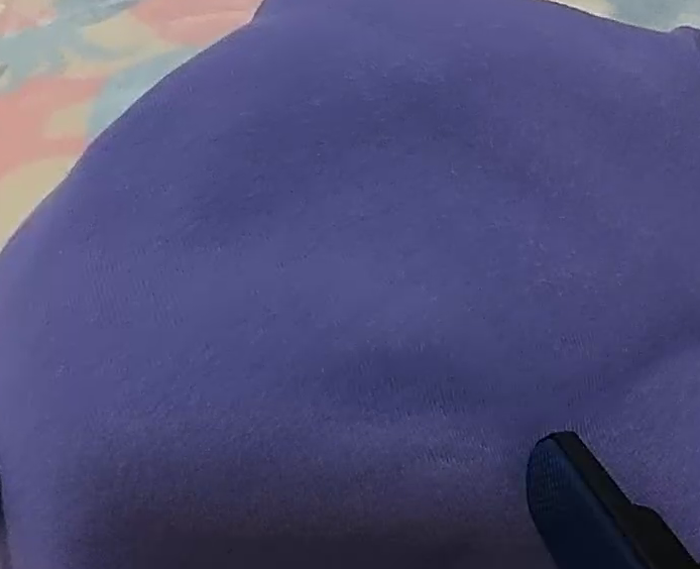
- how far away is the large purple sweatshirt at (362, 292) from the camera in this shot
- 10.6 cm.
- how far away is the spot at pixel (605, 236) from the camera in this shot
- 12.7 cm.
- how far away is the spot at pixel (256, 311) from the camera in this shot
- 10.0 cm.
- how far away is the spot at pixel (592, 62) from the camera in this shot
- 14.5 cm.
